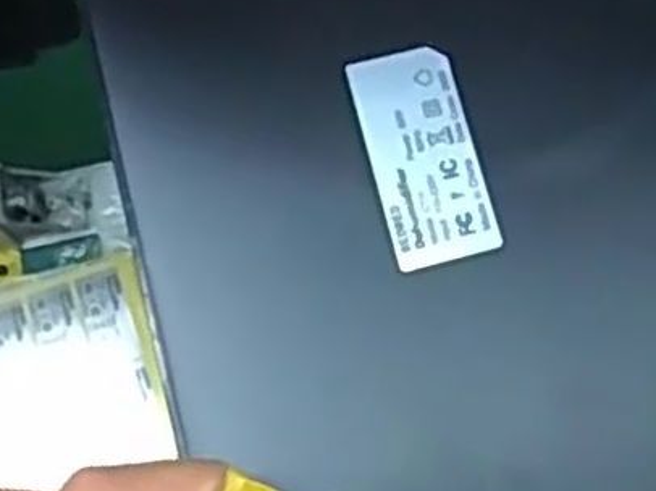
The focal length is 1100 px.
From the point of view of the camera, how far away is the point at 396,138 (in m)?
0.266

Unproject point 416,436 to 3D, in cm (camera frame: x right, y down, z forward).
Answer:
(2.0, 4.3, 24.8)

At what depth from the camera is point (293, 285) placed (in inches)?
10.21

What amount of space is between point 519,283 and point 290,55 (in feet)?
0.261

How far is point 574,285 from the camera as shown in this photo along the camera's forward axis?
0.252 meters

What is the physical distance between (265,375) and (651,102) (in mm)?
114

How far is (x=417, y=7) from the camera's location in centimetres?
27.7

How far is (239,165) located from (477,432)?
0.084 m

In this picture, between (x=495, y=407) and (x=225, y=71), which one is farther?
(x=225, y=71)

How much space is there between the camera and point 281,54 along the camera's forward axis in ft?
0.899

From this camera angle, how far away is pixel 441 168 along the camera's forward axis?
0.263 metres

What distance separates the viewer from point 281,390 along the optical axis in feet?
0.831

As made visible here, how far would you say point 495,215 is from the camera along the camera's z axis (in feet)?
0.850

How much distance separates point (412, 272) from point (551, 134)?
0.158 feet

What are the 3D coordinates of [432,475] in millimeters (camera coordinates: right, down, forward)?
(23, 52, 245)

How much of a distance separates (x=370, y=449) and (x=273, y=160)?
73 mm

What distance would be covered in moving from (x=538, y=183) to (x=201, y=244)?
8.1 cm

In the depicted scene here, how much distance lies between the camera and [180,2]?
0.277 meters

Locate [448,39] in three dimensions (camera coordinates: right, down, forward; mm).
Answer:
(30, -51, 273)

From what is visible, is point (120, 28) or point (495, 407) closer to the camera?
point (495, 407)
